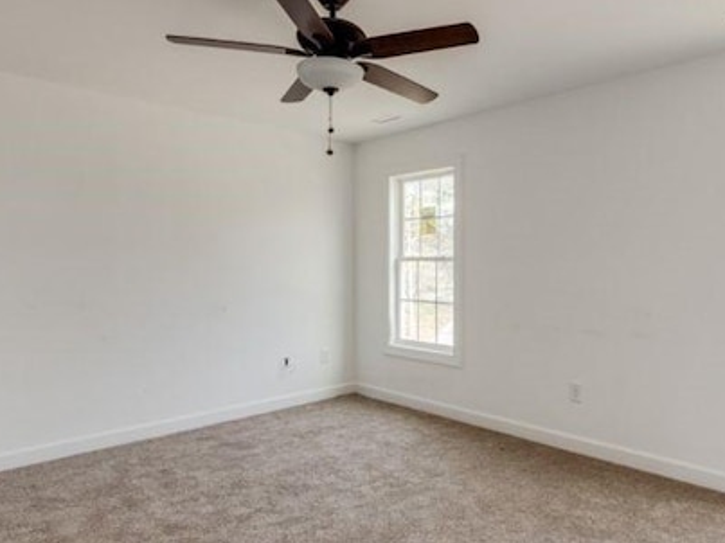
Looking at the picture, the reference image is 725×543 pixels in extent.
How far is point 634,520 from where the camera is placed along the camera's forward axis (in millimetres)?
2546

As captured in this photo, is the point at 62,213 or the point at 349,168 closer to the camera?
the point at 62,213

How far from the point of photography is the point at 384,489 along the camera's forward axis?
9.91ft

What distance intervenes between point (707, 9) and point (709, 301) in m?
1.47

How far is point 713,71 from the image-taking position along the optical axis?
274 cm

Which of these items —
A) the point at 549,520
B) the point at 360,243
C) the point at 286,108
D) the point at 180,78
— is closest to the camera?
the point at 549,520

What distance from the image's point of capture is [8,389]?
3.54 metres

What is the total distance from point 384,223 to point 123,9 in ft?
9.05

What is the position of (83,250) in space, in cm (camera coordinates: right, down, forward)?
(-177, -14, 378)

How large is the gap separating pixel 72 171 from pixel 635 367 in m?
3.69

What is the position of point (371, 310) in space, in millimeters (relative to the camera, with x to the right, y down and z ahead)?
(97, 342, 5042)

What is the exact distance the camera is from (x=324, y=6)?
234 centimetres

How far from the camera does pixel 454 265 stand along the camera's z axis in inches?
169

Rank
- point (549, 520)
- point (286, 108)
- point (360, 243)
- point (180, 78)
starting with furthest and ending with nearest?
point (360, 243), point (286, 108), point (180, 78), point (549, 520)

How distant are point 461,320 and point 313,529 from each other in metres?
2.03

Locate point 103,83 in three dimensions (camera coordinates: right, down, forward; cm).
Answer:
(-160, -118, 362)

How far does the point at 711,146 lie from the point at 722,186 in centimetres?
22

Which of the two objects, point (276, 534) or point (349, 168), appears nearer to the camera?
point (276, 534)

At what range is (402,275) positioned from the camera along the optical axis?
192 inches

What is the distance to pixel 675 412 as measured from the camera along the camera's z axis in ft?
9.81

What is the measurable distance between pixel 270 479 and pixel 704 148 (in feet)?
9.82

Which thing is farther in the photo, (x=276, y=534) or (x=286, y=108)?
(x=286, y=108)

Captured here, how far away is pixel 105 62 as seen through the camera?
323 cm
